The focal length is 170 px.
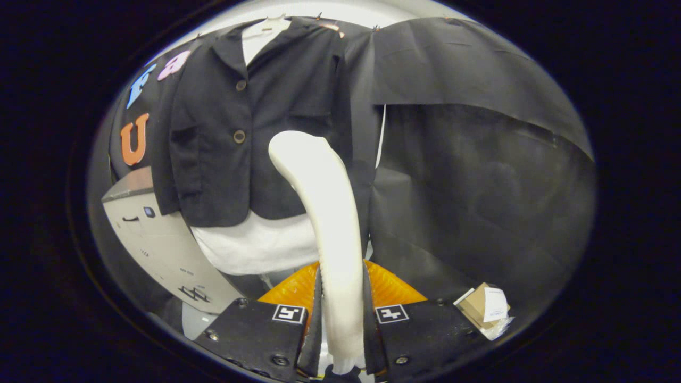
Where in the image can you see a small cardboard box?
[482,306]

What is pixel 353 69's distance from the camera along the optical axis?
2.464 ft

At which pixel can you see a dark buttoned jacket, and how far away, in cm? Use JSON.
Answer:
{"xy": [255, 122], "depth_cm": 27.7}

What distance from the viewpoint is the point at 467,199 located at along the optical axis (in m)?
0.56

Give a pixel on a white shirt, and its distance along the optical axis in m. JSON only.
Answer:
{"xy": [255, 244], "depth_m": 0.360}

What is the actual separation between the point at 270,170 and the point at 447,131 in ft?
2.14

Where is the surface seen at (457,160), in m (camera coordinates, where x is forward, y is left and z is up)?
(0.555, -0.441, 0.149)

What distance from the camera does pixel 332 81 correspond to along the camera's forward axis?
331mm

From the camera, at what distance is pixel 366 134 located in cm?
92.4

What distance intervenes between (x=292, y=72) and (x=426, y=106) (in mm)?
600

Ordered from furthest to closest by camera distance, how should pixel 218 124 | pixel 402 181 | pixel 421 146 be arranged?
pixel 402 181 → pixel 421 146 → pixel 218 124

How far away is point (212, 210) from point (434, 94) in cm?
78.4

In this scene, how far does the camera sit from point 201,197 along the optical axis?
26.6 centimetres

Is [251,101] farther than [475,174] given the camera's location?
No

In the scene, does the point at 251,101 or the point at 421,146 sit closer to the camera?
the point at 251,101

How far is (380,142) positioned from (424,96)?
485 millimetres

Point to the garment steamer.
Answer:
(329, 213)

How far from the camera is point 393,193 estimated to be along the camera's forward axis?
943 mm

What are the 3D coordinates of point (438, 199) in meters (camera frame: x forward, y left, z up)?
(0.685, -0.416, -0.029)

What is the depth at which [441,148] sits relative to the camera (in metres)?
0.61

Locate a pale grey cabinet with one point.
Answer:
(159,239)

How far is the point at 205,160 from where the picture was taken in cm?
24.8
